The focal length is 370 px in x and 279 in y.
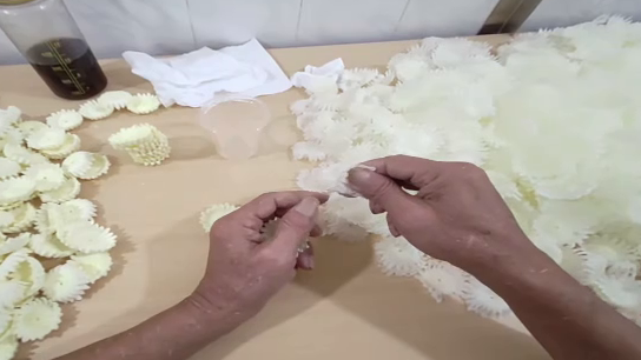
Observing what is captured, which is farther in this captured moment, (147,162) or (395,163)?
(147,162)

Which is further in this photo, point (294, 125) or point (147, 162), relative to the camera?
point (294, 125)

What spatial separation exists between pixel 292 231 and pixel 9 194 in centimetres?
27.3

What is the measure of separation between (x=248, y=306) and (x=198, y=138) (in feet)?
0.85

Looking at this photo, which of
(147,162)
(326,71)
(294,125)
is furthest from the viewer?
(326,71)

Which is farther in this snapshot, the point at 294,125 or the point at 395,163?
the point at 294,125

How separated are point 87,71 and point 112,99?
0.06 metres

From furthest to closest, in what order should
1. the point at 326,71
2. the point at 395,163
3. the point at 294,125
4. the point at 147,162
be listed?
the point at 326,71
the point at 294,125
the point at 147,162
the point at 395,163

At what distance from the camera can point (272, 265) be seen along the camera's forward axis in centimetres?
25.1

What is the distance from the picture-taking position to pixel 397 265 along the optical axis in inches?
13.95

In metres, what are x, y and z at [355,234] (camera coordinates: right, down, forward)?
(0.031, 0.069, 0.366)

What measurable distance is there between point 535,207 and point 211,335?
0.32 meters

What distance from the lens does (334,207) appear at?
36.3 cm

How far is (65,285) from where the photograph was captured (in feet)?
0.92

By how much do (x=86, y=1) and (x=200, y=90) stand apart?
202 millimetres

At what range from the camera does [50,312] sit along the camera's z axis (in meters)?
0.27

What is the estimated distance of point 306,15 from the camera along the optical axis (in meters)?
0.52

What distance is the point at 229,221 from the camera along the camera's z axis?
0.27 metres

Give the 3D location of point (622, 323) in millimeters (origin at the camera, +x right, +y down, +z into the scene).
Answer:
(177, 114, 260)

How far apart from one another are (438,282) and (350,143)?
195 mm

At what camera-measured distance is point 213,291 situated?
25.3 centimetres

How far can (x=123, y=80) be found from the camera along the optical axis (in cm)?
45.4

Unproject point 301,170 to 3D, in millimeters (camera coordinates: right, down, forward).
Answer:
(-22, -14, 407)
